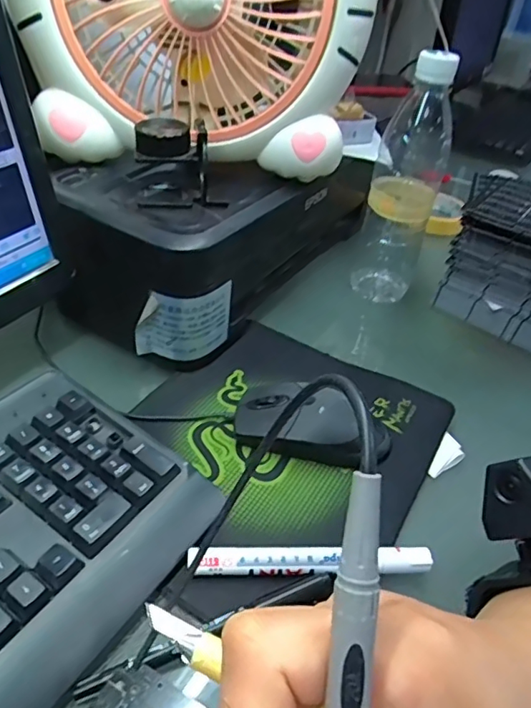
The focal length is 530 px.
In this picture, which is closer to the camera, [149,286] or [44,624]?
[44,624]

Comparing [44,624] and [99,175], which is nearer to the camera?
[44,624]

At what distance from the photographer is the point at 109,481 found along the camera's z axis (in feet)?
1.05

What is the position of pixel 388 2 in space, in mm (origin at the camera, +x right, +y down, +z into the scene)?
(343, -977, 1479)

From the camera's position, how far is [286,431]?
37.1 centimetres

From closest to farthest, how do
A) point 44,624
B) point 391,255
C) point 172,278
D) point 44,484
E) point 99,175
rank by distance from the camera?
point 44,624 → point 44,484 → point 172,278 → point 99,175 → point 391,255

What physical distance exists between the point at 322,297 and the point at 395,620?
19.29 inches

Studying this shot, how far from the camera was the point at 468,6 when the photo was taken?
2.836 feet

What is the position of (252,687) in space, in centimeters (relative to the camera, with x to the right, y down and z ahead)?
(-0.3, 7.3, 11.6)

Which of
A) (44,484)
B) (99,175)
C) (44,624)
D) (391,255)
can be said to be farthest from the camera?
(391,255)

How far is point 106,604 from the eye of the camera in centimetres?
28.1

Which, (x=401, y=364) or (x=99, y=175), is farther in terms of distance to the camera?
(x=401, y=364)

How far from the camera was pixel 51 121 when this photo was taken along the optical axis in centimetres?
40.6

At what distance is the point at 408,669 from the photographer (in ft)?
0.41

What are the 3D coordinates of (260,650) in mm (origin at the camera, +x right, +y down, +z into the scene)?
(-1, 66, 118)

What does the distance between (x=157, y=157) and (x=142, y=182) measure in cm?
5.1

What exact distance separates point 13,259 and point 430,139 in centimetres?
36.0

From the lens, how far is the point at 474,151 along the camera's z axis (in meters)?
1.01

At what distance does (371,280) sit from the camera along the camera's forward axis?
22.54 inches

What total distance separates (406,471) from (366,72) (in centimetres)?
157.1

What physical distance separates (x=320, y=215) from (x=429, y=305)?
0.15 m

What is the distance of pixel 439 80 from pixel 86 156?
0.29 metres

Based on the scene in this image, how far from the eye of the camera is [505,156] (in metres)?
0.96
